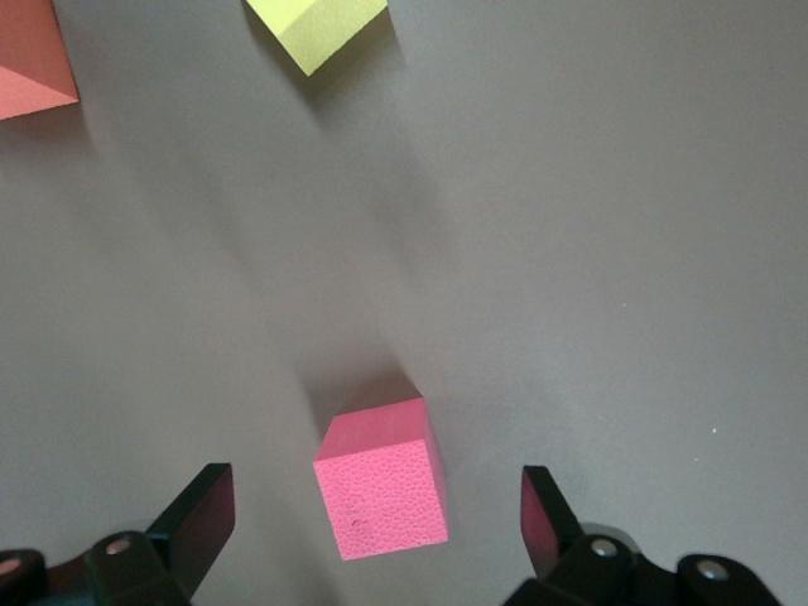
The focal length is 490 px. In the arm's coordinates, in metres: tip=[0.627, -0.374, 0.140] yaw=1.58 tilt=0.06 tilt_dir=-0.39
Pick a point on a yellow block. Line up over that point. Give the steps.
Yellow block: pixel (312, 28)
Spot straight below the gripper: (397, 373)
Error right in the image ~ -0.034 m
Error up in the image ~ 0.186 m
Image right, in the arm's axes = (cos(yaw), sin(yaw)) = (cos(1.58), sin(1.58)) = (-0.009, 1.000)
Image up, in the arm's axes = (-sin(yaw), cos(yaw)) = (-1.000, -0.009)
Move = error right * image right + error up * image up = -0.034 * (-0.009, 1.000) + 0.186 * (-1.000, -0.009) = (-0.186, -0.036) m
Target = tip + move = (0.627, -0.374) + (-0.186, -0.036) = (0.441, -0.410) m
Length of the move = sqrt((-0.186)**2 + (-0.036)**2) = 0.189 m
Lined up already (within 0.02 m)? 0.189 >= 0.02, so no
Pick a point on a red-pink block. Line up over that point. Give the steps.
Red-pink block: pixel (376, 463)
Spot straight below the gripper: (397, 373)
Error right in the image ~ -0.008 m
Error up in the image ~ -0.032 m
Image right, in the arm's axes = (cos(yaw), sin(yaw)) = (cos(1.58), sin(1.58)) = (-0.009, 1.000)
Image up, in the arm's axes = (-sin(yaw), cos(yaw)) = (-1.000, -0.009)
Move = error right * image right + error up * image up = -0.008 * (-0.009, 1.000) + (-0.032) * (-1.000, -0.009) = (0.032, -0.008) m
Target = tip + move = (0.627, -0.374) + (0.032, -0.008) = (0.659, -0.382) m
Length of the move = sqrt(0.032**2 + (-0.008)**2) = 0.033 m
Lined up already (within 0.02 m)? 0.033 >= 0.02, so no
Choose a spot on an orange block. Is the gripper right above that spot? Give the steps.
Orange block: pixel (38, 82)
Spot straight below the gripper: (397, 373)
Error right in the image ~ -0.184 m
Error up in the image ~ 0.171 m
Image right, in the arm's axes = (cos(yaw), sin(yaw)) = (cos(1.58), sin(1.58)) = (-0.009, 1.000)
Image up, in the arm's axes = (-sin(yaw), cos(yaw)) = (-1.000, -0.009)
Move = error right * image right + error up * image up = -0.184 * (-0.009, 1.000) + 0.171 * (-1.000, -0.009) = (-0.169, -0.186) m
Target = tip + move = (0.627, -0.374) + (-0.169, -0.186) = (0.458, -0.560) m
Length of the move = sqrt((-0.169)**2 + (-0.186)**2) = 0.251 m
Lined up (within 0.02 m)? 0.251 >= 0.02, so no
